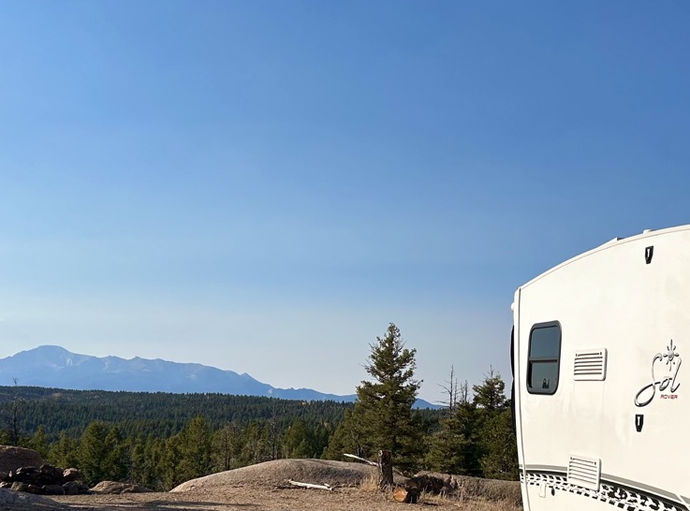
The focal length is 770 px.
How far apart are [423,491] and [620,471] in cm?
1181

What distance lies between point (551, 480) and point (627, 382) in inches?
63.0

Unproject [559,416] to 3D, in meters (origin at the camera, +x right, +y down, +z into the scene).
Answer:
(1.98, 1.49, 6.93)

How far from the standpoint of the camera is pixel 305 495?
17.0 meters

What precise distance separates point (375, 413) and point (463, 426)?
5355 mm

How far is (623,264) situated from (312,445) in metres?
74.7

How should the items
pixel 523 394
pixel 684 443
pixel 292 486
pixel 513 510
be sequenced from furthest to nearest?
pixel 292 486 → pixel 513 510 → pixel 523 394 → pixel 684 443

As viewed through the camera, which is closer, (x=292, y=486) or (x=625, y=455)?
(x=625, y=455)

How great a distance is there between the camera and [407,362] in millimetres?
42554

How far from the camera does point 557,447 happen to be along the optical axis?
6.93 meters

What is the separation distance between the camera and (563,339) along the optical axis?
23.1 feet

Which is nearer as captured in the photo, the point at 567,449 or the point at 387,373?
the point at 567,449

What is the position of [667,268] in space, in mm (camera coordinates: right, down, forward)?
(2394, 96, 5609)

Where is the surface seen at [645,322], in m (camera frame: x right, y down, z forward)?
(2.31, 0.52, 5.80)

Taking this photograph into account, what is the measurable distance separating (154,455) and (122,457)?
639cm

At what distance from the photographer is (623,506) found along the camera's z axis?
574cm

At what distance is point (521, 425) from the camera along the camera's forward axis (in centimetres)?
772

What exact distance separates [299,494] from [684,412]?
13.2 metres

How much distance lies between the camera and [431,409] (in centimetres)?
5422

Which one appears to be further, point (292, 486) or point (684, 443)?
point (292, 486)

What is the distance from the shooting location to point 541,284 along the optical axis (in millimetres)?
7662

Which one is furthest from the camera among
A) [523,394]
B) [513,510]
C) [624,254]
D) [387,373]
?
[387,373]

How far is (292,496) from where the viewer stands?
16.8m
